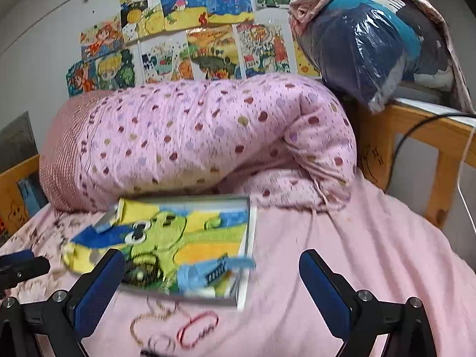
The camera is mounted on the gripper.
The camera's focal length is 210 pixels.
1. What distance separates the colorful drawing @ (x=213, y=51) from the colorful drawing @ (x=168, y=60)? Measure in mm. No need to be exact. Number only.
249
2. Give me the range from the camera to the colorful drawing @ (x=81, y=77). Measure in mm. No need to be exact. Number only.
989
